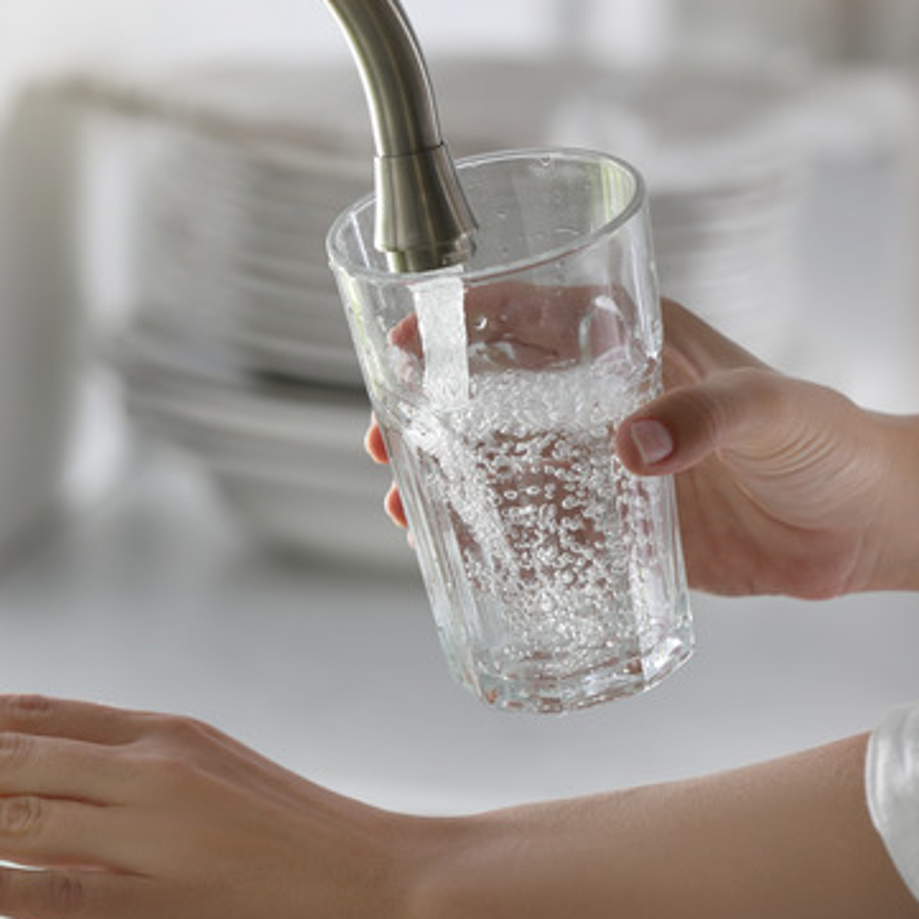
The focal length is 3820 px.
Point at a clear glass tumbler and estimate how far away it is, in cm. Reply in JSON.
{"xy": [528, 431], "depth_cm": 102.9}
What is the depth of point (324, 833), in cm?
111.9
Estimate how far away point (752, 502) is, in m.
1.269
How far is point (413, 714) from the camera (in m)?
1.530
